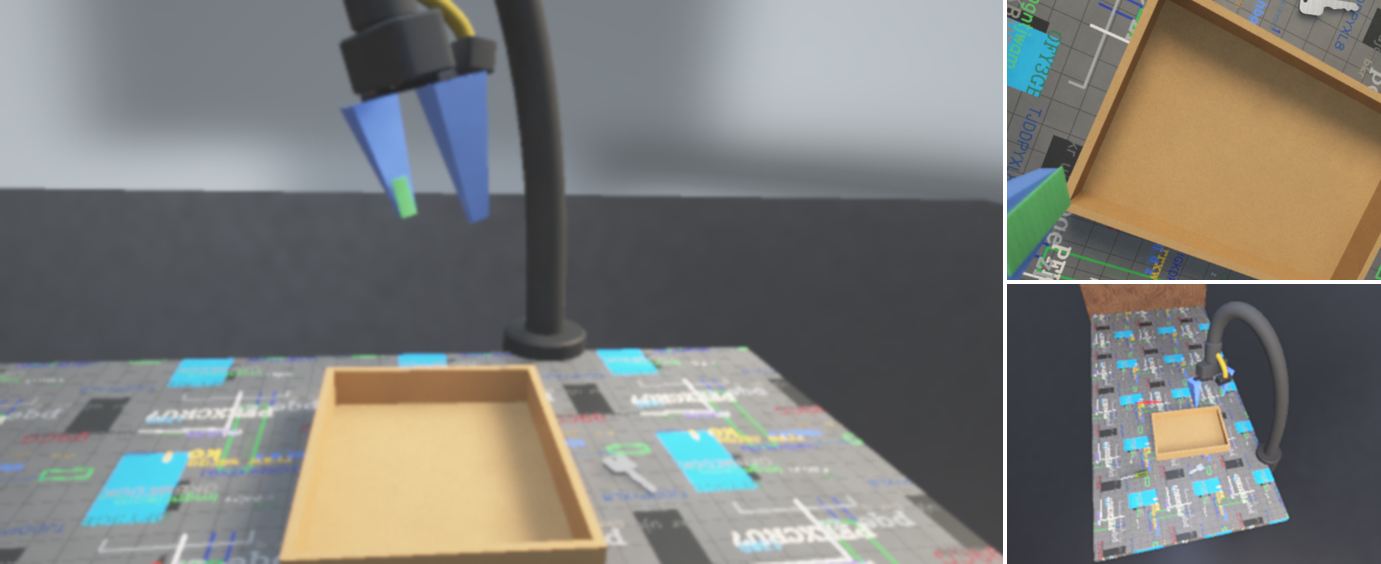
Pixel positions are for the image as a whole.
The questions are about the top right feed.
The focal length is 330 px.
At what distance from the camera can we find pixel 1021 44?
273 mm

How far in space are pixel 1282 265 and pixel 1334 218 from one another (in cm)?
6.7

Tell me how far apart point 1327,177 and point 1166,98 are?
16.4 centimetres

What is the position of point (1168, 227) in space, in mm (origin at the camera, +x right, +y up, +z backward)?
(-21, -75, -283)

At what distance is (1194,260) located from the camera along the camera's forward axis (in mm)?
303

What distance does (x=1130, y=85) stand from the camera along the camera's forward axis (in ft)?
0.909

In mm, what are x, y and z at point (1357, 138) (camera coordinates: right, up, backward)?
(153, 2, -292)

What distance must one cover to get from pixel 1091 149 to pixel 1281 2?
0.644 ft

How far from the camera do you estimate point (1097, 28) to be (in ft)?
0.896

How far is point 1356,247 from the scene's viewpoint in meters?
0.293

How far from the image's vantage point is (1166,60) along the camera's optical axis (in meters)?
0.276

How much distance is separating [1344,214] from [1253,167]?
10.4 cm

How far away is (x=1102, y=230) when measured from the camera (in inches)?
11.61

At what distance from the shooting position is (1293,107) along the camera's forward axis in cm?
28.6
